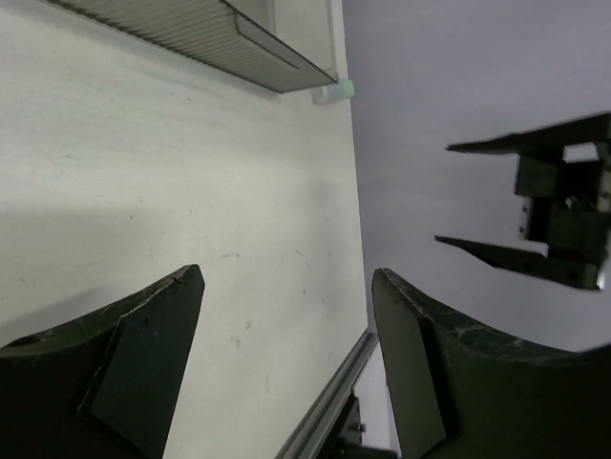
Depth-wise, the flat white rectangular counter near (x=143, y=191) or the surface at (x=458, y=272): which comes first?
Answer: The flat white rectangular counter near (x=143, y=191) is in front.
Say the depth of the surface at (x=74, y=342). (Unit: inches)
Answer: Depth: 2.9in.
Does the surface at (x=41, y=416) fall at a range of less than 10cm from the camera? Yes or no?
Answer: yes
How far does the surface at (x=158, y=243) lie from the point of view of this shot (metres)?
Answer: Around 0.181m.
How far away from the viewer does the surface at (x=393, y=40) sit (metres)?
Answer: Estimated at 0.576m.
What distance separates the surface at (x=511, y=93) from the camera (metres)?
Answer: Its depth is about 0.525m.
